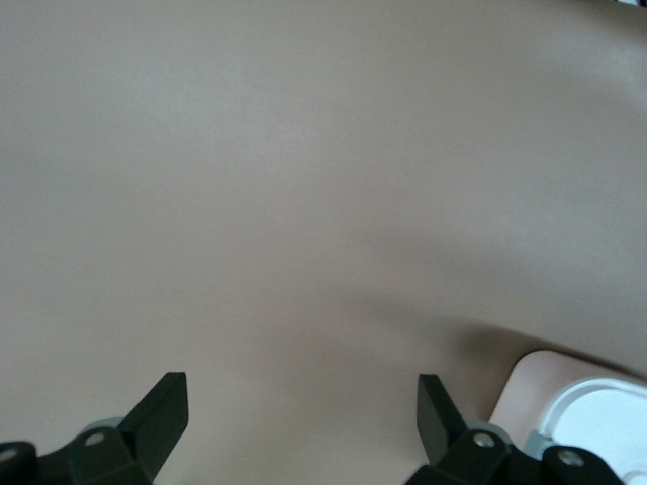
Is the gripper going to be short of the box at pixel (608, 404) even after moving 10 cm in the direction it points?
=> Yes
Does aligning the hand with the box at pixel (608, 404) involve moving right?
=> Yes
